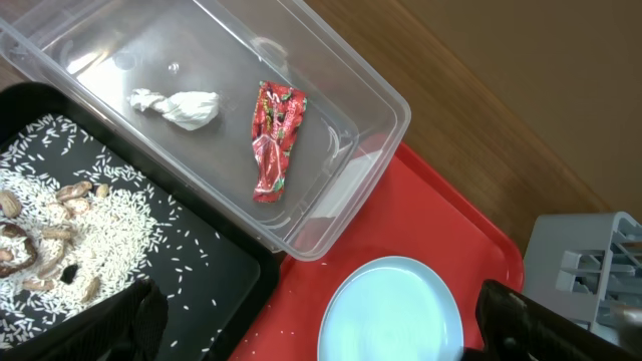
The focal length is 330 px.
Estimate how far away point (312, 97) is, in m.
0.39
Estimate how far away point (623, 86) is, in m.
0.48
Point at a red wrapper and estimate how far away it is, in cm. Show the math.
Position in the image: (282, 101)
Edges: (252, 139), (291, 148)
Apparent size = sqrt((291 - 252)^2 + (148 - 139)^2) = 40 px
Actual size ≈ 4.2 cm
Distance = focal length * actual size / apparent size = 330 * 4.2 / 40 = 34.6 cm
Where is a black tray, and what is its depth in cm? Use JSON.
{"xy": [237, 281], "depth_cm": 31.9}
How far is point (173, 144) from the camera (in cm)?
32.3
